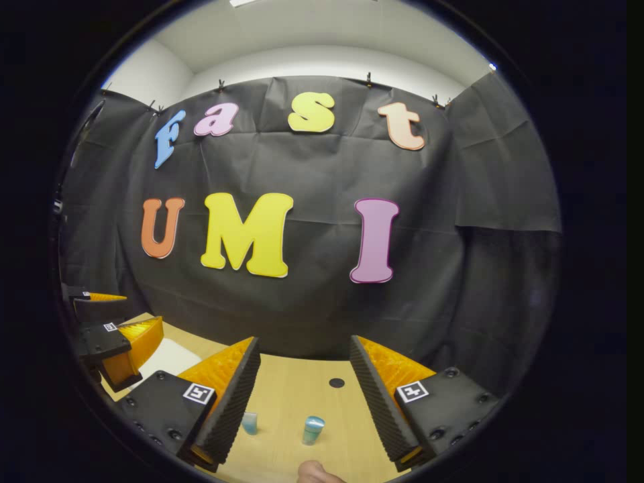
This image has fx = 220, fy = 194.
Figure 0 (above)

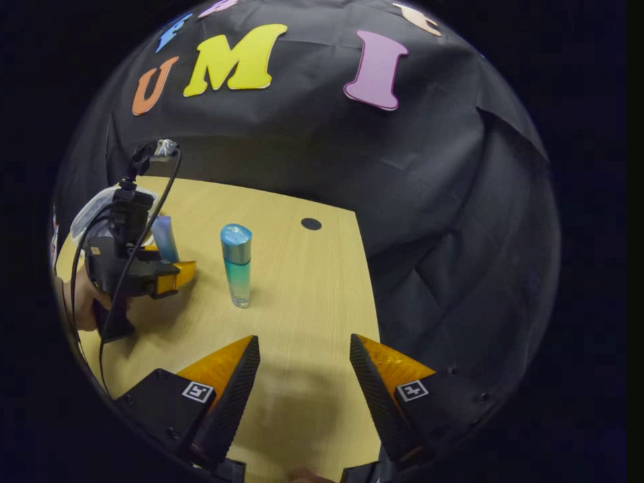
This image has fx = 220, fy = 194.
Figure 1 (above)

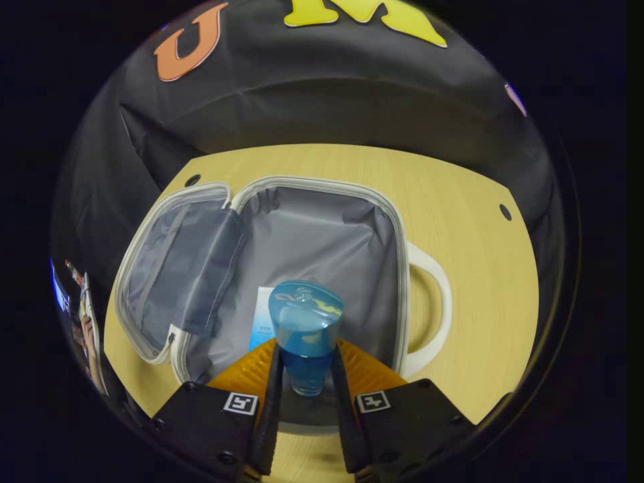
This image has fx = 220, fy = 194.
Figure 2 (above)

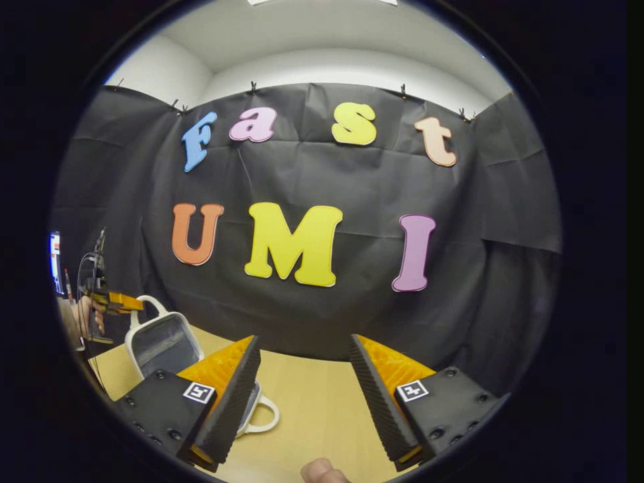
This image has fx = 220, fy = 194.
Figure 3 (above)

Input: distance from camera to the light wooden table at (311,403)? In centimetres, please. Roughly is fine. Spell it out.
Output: fifty-one centimetres
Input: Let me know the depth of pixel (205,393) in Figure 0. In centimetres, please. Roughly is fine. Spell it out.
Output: six centimetres
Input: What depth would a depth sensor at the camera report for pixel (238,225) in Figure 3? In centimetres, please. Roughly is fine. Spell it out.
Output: eighty-five centimetres
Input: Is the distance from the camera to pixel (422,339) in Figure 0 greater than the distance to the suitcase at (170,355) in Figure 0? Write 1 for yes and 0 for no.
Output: 1
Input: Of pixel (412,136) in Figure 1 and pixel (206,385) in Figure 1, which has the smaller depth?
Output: pixel (206,385) in Figure 1
